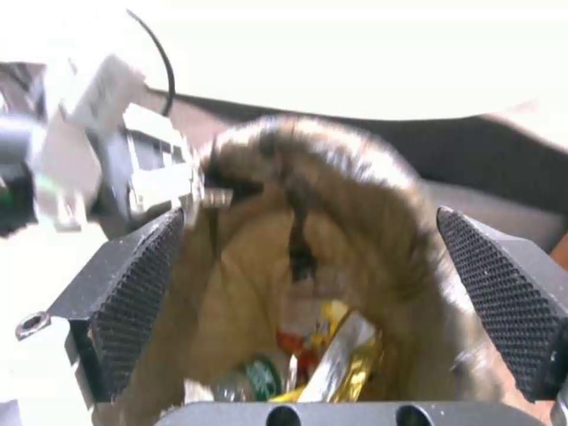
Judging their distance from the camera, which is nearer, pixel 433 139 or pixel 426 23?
pixel 426 23

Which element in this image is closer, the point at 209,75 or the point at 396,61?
the point at 396,61

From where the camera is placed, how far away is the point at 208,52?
19.56 inches

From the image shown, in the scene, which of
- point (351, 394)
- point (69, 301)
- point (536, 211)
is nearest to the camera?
point (69, 301)

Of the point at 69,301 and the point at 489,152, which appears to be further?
the point at 489,152

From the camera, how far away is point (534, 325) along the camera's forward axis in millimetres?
74

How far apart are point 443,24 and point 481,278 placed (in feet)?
1.242

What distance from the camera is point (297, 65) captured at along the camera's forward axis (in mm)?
466

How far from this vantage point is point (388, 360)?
351 mm

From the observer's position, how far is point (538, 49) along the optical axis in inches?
14.21

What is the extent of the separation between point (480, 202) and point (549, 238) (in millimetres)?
151

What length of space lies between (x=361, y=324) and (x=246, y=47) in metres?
0.366

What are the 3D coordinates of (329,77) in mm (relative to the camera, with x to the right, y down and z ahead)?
(72, -161, 460)

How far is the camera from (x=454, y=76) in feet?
1.317

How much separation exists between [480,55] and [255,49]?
0.324 meters

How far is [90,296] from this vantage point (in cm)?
7.2

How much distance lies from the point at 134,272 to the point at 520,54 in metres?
0.478

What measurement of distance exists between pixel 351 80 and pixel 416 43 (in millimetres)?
97

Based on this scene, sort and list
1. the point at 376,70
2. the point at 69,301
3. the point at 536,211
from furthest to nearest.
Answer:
the point at 536,211 → the point at 376,70 → the point at 69,301

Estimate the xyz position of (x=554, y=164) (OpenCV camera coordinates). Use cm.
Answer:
(47.0, -6.1, 49.8)

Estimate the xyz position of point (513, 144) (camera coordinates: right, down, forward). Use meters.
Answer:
(0.399, -0.088, 0.498)

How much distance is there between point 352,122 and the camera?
54.5 cm

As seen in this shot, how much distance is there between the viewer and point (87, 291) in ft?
0.243
